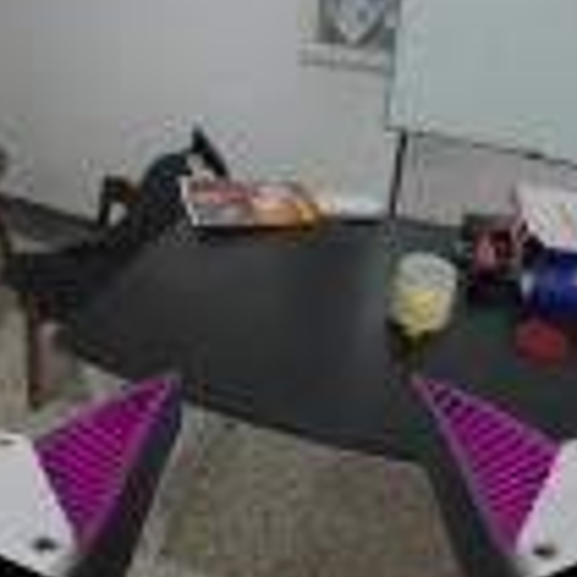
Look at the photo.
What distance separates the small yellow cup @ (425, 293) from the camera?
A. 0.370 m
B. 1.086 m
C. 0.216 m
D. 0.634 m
D
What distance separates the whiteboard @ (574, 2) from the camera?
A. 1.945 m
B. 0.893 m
B
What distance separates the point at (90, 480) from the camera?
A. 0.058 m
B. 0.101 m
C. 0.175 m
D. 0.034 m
B
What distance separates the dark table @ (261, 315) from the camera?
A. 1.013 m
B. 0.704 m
B
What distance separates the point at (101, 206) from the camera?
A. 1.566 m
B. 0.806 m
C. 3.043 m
A
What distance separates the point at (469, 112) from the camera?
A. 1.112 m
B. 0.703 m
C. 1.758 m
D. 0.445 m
A
